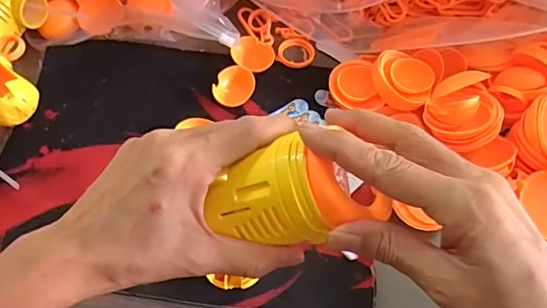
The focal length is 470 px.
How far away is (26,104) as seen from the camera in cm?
37.8

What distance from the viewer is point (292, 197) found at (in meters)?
0.234

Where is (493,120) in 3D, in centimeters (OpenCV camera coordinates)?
(18.2, -2.7, 38.9)

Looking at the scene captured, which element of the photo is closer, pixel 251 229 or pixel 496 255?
pixel 496 255

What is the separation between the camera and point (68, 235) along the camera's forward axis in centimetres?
24.0

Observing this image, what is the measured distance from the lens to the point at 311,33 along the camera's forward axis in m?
0.470

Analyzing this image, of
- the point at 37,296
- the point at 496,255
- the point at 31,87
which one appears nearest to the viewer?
the point at 496,255

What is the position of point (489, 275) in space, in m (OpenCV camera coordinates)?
(0.090, 0.051, 0.197)

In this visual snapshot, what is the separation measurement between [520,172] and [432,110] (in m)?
0.087

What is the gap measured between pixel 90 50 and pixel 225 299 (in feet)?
0.871

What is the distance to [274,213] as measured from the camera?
23.9 centimetres

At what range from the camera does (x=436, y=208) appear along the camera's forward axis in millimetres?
205

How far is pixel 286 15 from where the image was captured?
0.473m

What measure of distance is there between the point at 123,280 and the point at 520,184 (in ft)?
1.014

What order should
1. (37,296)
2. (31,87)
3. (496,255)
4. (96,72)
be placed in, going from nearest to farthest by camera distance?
(496,255)
(37,296)
(31,87)
(96,72)

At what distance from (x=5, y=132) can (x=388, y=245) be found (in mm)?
346

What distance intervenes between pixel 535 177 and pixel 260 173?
10.13 inches

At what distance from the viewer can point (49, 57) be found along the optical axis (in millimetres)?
439

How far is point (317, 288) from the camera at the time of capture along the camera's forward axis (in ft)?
1.197

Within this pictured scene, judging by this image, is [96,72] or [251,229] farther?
[96,72]

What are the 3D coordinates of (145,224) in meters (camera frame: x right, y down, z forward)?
(-0.064, 0.035, 0.235)

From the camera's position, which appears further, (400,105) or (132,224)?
(400,105)
